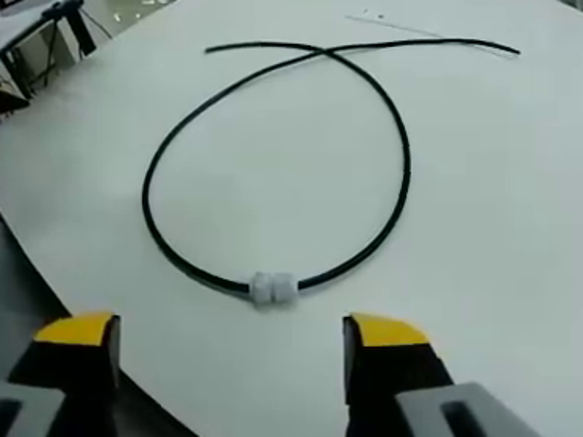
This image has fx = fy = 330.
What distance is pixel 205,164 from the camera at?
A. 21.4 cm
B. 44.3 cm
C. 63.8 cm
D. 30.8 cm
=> D.
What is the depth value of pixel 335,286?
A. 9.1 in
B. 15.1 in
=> A.
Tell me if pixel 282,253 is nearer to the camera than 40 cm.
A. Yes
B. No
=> A.
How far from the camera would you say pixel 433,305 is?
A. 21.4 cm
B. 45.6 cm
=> A.
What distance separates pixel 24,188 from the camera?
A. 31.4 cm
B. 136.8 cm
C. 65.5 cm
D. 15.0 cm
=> A.
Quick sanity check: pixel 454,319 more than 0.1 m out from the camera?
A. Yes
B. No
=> A.
